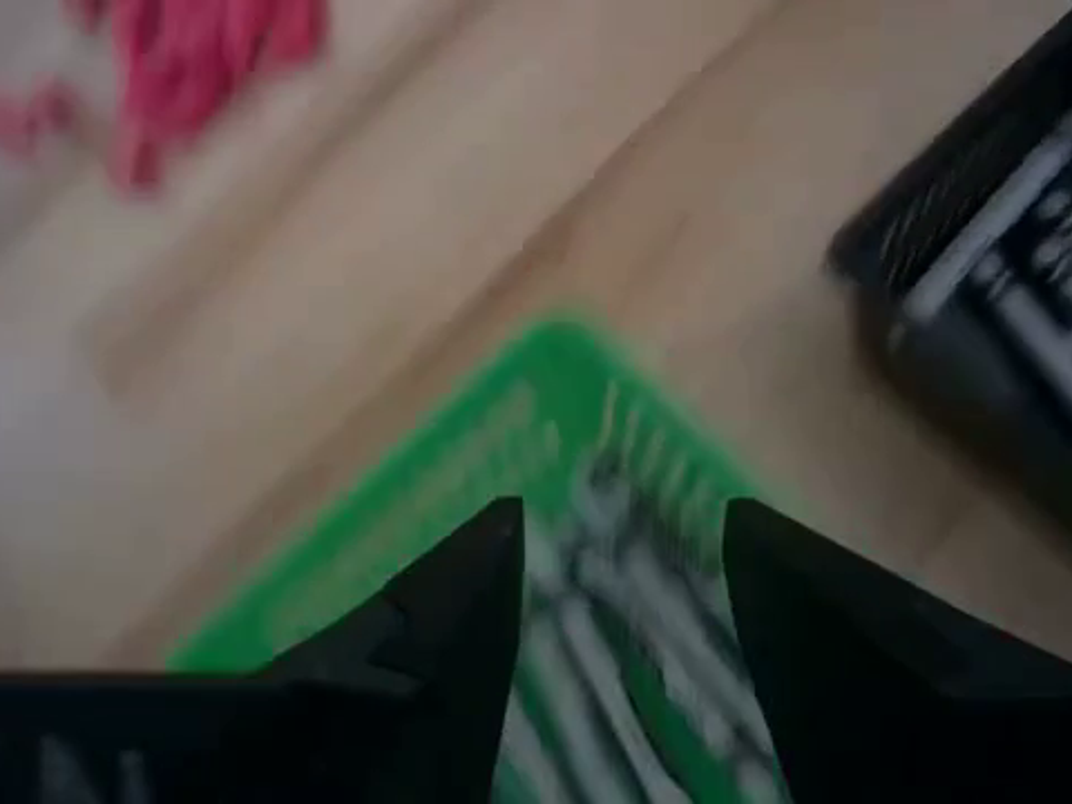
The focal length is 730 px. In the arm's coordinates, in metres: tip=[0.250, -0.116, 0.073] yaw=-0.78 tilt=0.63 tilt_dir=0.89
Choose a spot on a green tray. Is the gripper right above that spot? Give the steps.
Green tray: at (561, 403)
Where the gripper would land: (627, 568)
Gap right in the image: about -0.017 m
Gap up in the image: about 0.045 m
Image right, in the arm's axes = (cos(yaw), sin(yaw)) = (cos(-0.78), sin(-0.78)) = (0.711, -0.703)
Image up, in the arm's axes = (-sin(yaw), cos(yaw)) = (0.703, 0.711)
Move = gap right * image right + gap up * image up = -0.017 * (0.711, -0.703) + 0.045 * (0.703, 0.711) = (0.020, 0.044) m
New position = tip + move = (0.250, -0.116) + (0.020, 0.044) = (0.270, -0.072) m
Length of the move = sqrt(0.020^2 + 0.044^2) = 0.048 m
Lined up (within 0.02 m)? 0.048 >= 0.02, so no
